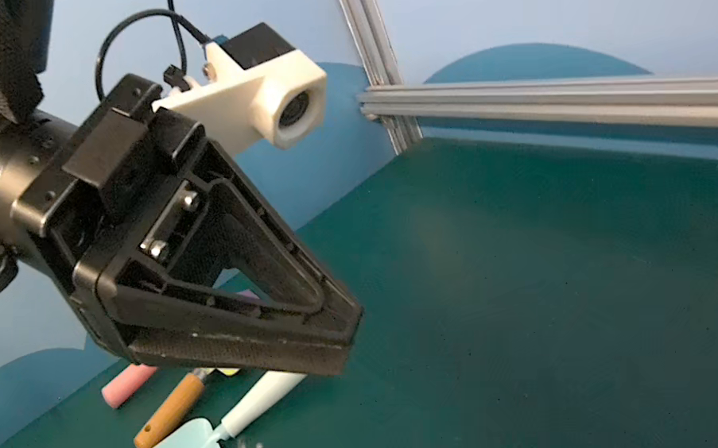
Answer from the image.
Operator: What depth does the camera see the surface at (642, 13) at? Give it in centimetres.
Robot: 53.4
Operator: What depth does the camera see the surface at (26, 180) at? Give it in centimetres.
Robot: 16.1
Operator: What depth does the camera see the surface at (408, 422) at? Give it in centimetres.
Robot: 41.9
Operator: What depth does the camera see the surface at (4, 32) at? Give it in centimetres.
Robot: 16.2
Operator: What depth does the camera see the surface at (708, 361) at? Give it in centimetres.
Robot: 39.1
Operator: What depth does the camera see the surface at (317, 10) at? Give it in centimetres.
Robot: 76.2
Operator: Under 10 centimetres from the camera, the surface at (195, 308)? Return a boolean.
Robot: False
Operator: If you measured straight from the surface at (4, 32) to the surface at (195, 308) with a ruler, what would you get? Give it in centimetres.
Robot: 11.3
